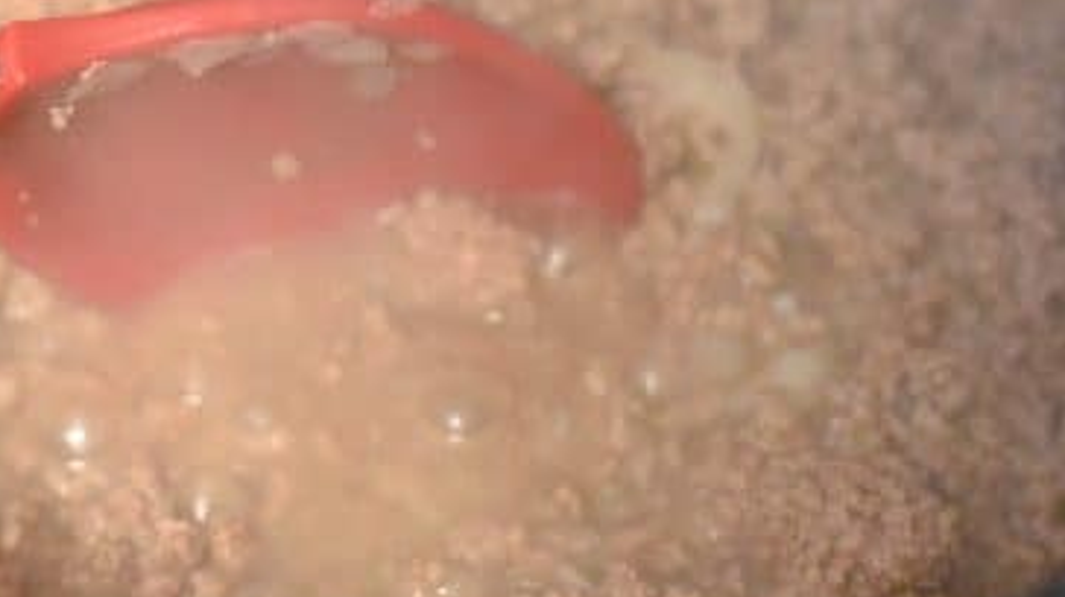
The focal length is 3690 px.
Q: How far from the spatula head at pixel (264, 127) is the chopped onion at pixel (712, 121)?
1. 4 cm
2. 7 cm
A: 2. 7 cm
Q: Tell me if the point at (285, 311) is nearer to the camera than 30 cm.
1. Yes
2. No
A: 2. No
Q: How far back from the lens is the spatula head?
1. 48 cm
2. 30 cm
A: 1. 48 cm
Q: Say the depth of the point at (1019, 282).
1. 88 cm
2. 27 cm
3. 15 cm
4. 49 cm
A: 4. 49 cm
Q: How far from the camera would you say the chopped onion at pixel (712, 121) is?
1. 27 cm
2. 14 cm
3. 7 cm
4. 51 cm
A: 4. 51 cm
